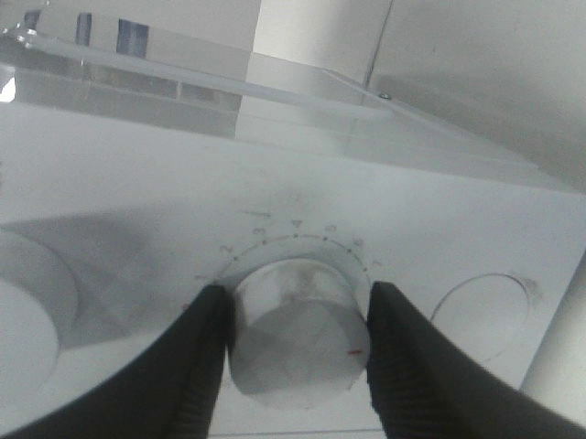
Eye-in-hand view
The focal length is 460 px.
> Check whether the distance from the camera to the point at column 247, row 164 is below 70 millimeters.
Options: No | Yes
No
> Work out how far the point at column 230, row 165 is from the camera's viewpoint.
Options: 169 millimeters | 109 millimeters | 263 millimeters
109 millimeters
> Work out how far the point at column 180, row 386 is from the camera's viewpoint.
Options: 165 millimeters | 362 millimeters | 76 millimeters | 35 millimeters
76 millimeters
> I want to know how far the point at column 8, row 330 is from the camera.
Options: 187 millimeters | 95 millimeters | 369 millimeters
95 millimeters
